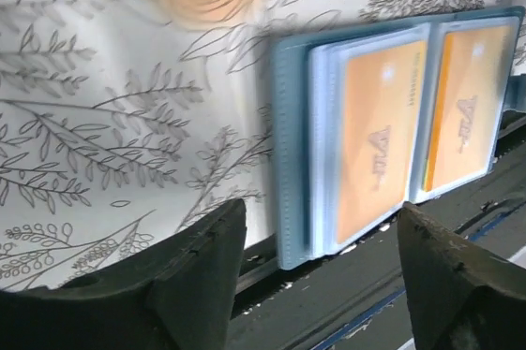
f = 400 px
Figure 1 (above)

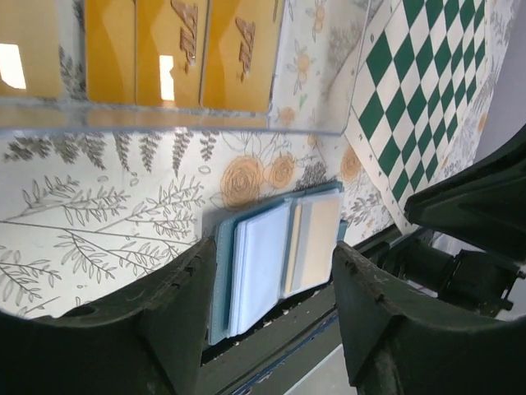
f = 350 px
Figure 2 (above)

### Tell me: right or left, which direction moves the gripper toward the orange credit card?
left

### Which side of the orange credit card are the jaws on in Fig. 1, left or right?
left

